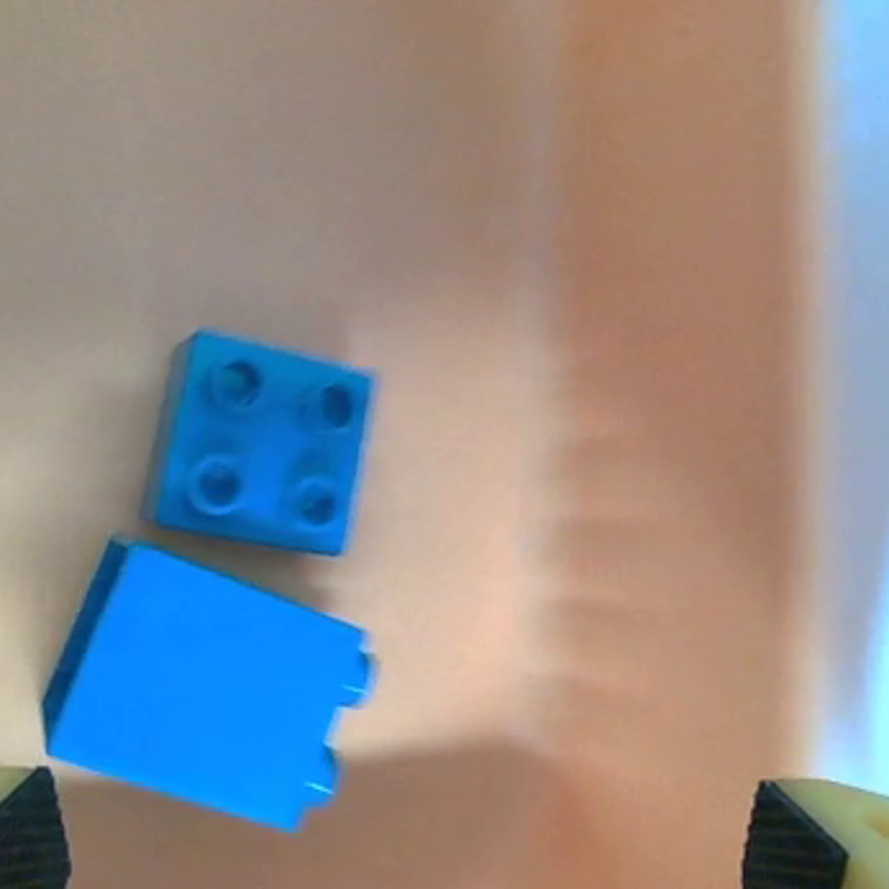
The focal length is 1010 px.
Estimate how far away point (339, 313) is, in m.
0.188
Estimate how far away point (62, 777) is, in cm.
16.8
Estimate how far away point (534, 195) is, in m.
0.203
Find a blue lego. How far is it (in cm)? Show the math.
Position in the image: (201, 685)
Opposite edges: (171, 794), (246, 584)
Size in pixels = sqrt((246 - 171)**2 + (794 - 584)**2) = 223 px
True size ~ 3.2 cm
Depth = focal length * true size / size in pixels = 1010 * 3.2 / 223 = 14.5 cm
